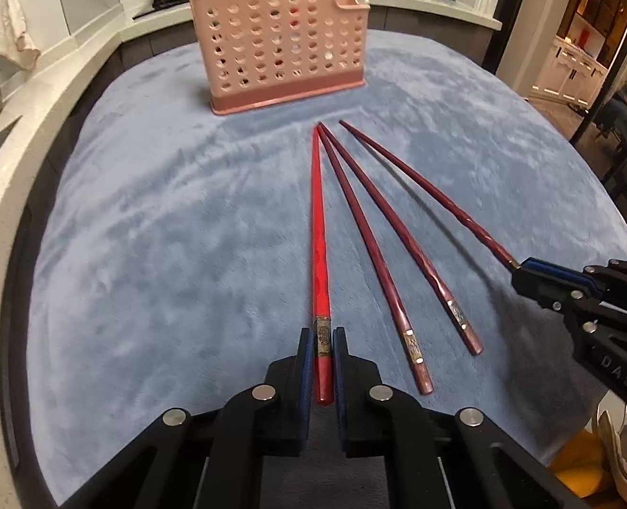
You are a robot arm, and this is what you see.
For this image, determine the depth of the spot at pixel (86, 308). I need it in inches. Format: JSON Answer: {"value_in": 6.5}
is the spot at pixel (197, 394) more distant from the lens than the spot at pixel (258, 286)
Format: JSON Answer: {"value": false}
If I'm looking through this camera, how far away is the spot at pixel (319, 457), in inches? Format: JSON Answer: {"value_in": 5.2}
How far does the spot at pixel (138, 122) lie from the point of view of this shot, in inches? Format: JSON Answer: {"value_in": 11.3}
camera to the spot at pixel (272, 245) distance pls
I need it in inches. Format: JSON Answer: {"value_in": 7.8}
